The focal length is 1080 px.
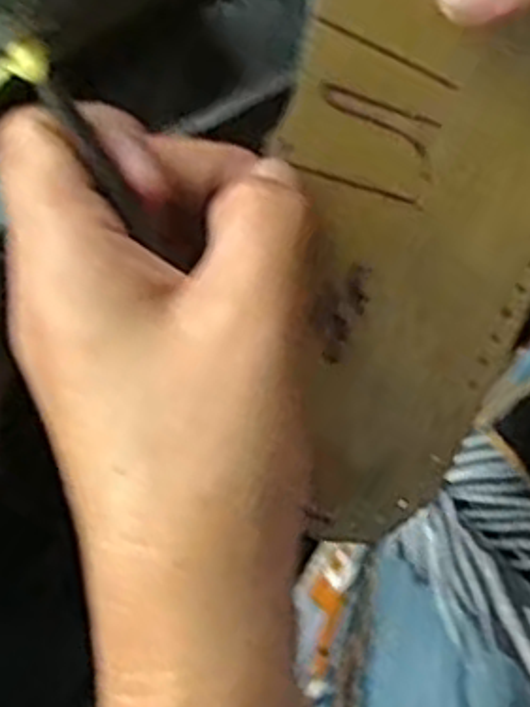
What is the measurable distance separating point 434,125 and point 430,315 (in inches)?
1.88

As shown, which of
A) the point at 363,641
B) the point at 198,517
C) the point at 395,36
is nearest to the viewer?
the point at 198,517

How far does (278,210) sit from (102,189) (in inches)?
1.58

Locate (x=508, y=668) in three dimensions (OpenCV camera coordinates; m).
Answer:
(0.070, 0.090, 0.323)

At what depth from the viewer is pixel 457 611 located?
34.0cm

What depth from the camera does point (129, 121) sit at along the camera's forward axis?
24.5cm

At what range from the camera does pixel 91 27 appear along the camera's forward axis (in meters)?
0.319

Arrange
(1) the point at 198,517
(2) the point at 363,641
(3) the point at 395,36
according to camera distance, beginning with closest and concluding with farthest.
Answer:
(1) the point at 198,517, (3) the point at 395,36, (2) the point at 363,641

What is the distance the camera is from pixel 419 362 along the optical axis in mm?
277

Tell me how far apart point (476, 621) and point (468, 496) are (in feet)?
0.141

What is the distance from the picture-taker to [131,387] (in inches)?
8.51

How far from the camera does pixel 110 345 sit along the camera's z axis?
218 mm

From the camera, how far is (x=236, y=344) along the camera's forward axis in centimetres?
21.7

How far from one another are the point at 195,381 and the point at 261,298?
0.022 meters

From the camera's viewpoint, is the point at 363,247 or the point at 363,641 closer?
the point at 363,247

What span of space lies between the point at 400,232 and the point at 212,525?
3.77 inches

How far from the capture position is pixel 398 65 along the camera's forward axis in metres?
0.259

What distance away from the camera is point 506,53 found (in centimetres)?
26.2

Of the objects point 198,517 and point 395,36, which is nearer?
point 198,517

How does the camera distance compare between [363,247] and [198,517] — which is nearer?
[198,517]

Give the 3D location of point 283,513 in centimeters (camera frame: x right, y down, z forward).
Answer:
(0.4, 3.2, 22.1)

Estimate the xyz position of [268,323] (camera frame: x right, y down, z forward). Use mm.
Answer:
(1, -6, 219)
